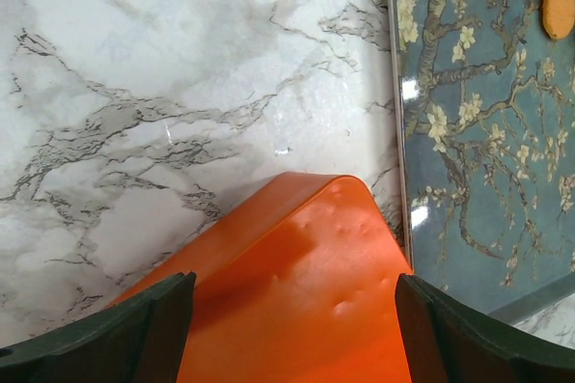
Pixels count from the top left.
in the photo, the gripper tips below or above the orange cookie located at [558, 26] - below
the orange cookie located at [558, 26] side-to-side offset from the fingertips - 20 centimetres right
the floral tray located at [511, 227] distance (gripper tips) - 26 centimetres
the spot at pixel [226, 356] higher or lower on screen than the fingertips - lower
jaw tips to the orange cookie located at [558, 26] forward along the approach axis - 24 centimetres
